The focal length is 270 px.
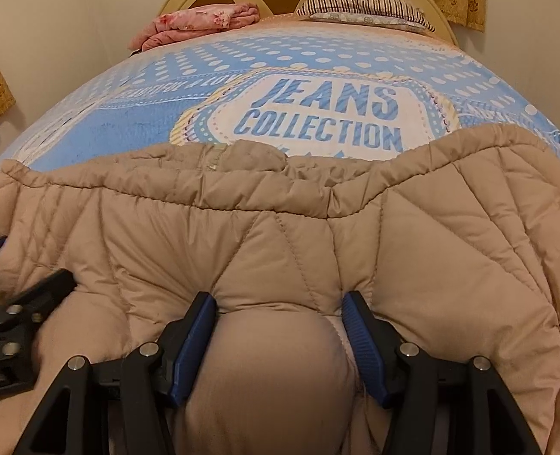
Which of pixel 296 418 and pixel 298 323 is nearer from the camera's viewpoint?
pixel 296 418

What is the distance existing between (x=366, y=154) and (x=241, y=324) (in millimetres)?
185

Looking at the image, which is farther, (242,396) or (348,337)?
(348,337)

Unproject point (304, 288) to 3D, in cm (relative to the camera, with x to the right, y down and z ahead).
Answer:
(1.0, 2.6, 10.8)

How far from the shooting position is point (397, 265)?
4.10 inches

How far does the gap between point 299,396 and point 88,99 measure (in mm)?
766

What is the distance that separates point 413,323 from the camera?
88mm

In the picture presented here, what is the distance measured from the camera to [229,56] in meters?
0.499

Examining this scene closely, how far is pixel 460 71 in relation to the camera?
0.414 m

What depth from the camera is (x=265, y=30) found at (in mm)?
753

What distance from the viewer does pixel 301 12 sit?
88.0 cm

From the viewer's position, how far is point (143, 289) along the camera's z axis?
0.110m

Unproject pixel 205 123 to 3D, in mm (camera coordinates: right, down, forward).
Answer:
(-85, -119, 277)

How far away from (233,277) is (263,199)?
4.0cm

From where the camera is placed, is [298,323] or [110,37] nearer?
[298,323]

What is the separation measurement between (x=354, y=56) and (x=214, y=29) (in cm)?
73.9

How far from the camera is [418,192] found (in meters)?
0.117
